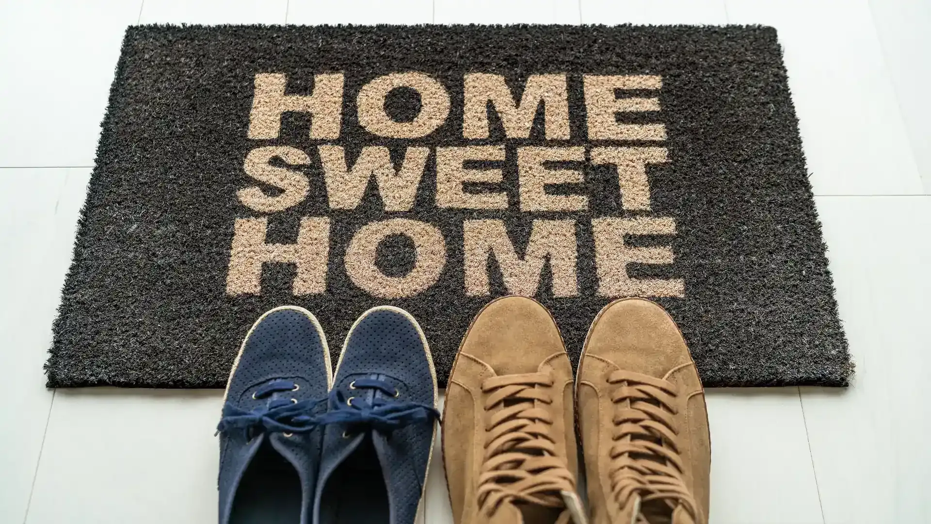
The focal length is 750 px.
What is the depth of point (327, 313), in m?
0.666
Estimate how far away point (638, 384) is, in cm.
62.5
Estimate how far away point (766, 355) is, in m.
0.654
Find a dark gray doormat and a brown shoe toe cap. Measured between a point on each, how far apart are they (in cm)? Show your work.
Dark gray doormat: pixel (449, 194), depth ~ 70.3 cm
Brown shoe toe cap: pixel (638, 337), depth ~ 64.1 cm
Difference across the image ~ 20.8 cm
Depth difference = 70.3 - 64.1 = 6.2 cm
Straight-line distance = sqrt(difference across the image**2 + depth difference**2) = sqrt(20.8**2 + 6.2**2) = 21.7 cm
